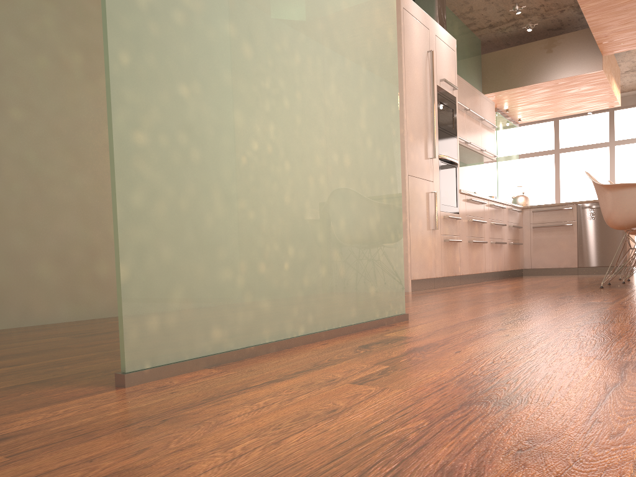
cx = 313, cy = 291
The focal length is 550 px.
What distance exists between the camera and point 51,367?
4.49 ft

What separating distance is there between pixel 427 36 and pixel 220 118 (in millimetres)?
3815

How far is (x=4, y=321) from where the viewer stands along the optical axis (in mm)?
2435

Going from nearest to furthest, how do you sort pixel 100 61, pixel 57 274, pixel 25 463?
pixel 25 463 → pixel 57 274 → pixel 100 61

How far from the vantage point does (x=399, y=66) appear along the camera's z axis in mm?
4154

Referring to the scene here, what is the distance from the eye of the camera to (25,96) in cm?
251

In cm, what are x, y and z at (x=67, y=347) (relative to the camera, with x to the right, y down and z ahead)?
(-78, 18, 174)

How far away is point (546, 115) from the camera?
30.4 ft

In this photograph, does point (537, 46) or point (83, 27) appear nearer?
point (83, 27)

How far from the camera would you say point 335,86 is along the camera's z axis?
1.75 metres

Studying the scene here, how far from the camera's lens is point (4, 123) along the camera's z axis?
2436mm

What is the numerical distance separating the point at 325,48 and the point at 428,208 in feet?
9.75

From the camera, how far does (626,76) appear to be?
32.1 ft

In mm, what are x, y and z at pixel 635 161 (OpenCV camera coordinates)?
(6281, -2537, 10700)

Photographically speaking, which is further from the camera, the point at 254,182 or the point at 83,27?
the point at 83,27

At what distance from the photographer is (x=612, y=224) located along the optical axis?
12.8ft

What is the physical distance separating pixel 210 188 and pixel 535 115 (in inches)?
364

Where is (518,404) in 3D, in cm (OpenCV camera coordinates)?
(32, 18, 86)

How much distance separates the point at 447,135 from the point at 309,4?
3.51 m

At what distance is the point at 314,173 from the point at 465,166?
619 centimetres

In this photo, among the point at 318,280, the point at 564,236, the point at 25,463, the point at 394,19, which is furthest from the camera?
the point at 564,236

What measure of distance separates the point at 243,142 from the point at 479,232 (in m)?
4.64
